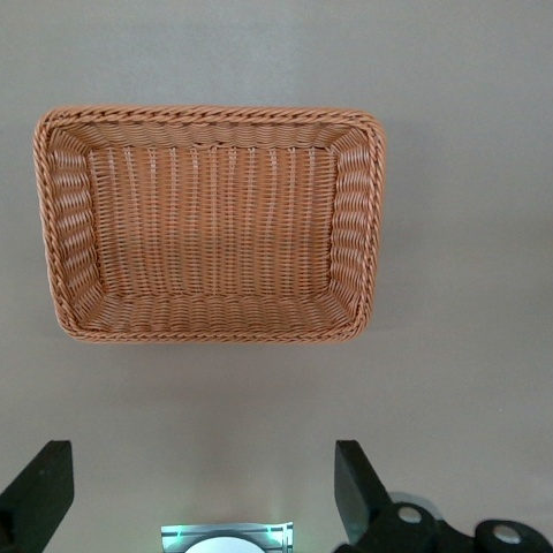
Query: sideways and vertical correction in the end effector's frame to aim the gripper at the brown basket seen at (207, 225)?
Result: left 1.9 centimetres, up 9.6 centimetres
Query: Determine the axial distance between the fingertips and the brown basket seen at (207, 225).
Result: 35.7 centimetres
